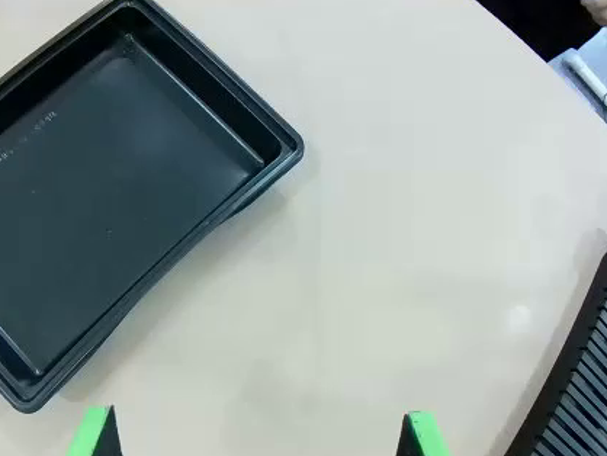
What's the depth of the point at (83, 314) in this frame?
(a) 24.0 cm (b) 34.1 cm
(a) 24.0 cm
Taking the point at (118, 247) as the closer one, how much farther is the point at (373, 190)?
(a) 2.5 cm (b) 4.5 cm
(b) 4.5 cm
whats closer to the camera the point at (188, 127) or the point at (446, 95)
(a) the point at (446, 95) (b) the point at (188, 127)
(b) the point at (188, 127)
